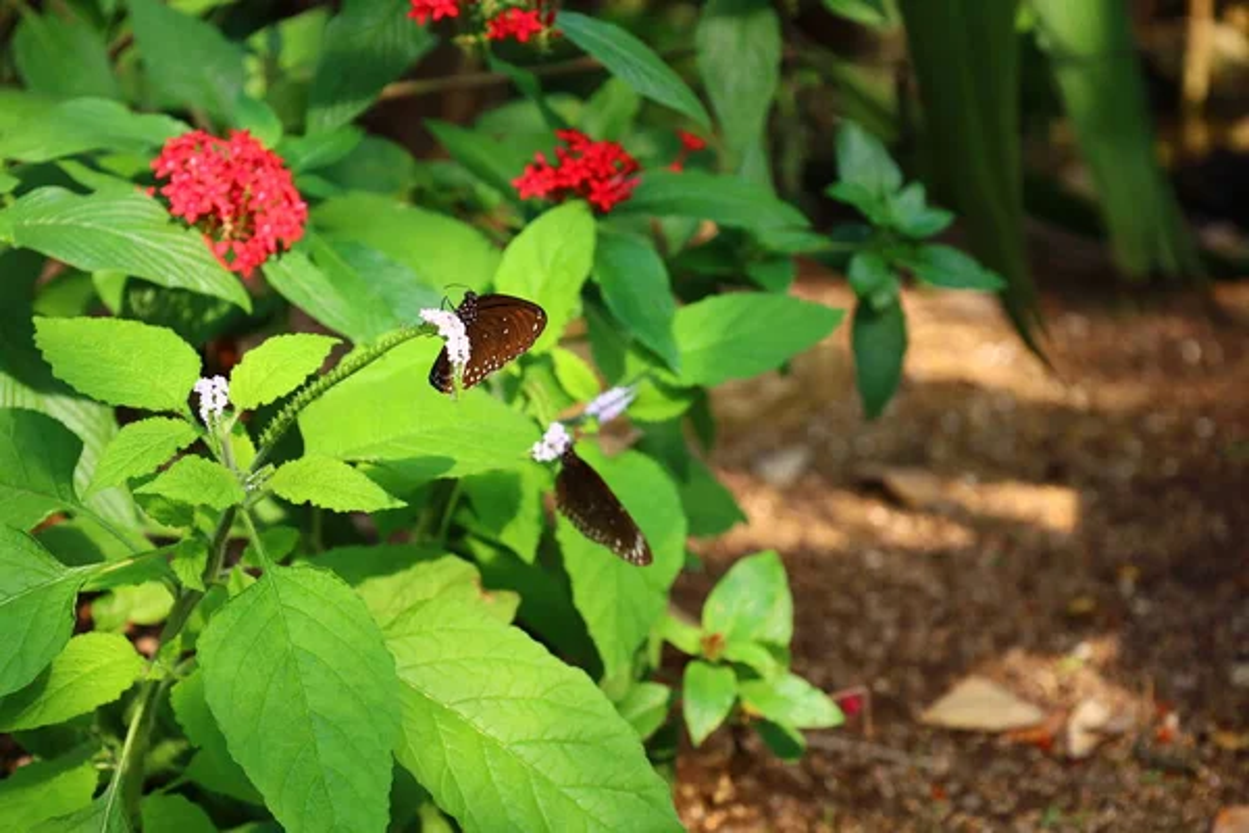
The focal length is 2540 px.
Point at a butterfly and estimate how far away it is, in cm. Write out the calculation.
Pixel: (598, 511)
Endpoints: (561, 457), (644, 565)
Size in pixels = sqrt((644 - 561)**2 + (565 - 457)**2) = 136 px
Physical size ~ 5.6 cm
Depth = focal length * physical size / size in pixels = 2540 * 5.6 / 136 = 104.6 cm
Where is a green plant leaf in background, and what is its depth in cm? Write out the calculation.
Pixel: (617, 579)
Endpoints: (610, 675), (640, 455)
Size in pixels = sqrt((640 - 610)**2 + (675 - 455)**2) = 222 px
Physical size ~ 9.5 cm
Depth = focal length * physical size / size in pixels = 2540 * 9.5 / 222 = 108.7 cm
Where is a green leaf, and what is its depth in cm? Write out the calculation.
Pixel: (415, 421)
Endpoints: (304, 409), (538, 438)
Size in pixels = sqrt((538 - 304)**2 + (438 - 409)**2) = 236 px
Physical size ~ 9.2 cm
Depth = focal length * physical size / size in pixels = 2540 * 9.2 / 236 = 99.0 cm
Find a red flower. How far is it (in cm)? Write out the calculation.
Pixel: (232, 196)
Endpoints: (167, 142), (292, 244)
Size in pixels = sqrt((292 - 167)**2 + (244 - 142)**2) = 161 px
Physical size ~ 6.7 cm
Depth = focal length * physical size / size in pixels = 2540 * 6.7 / 161 = 105.7 cm
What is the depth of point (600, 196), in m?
1.143
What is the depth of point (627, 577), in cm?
108.4
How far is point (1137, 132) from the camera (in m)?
1.509
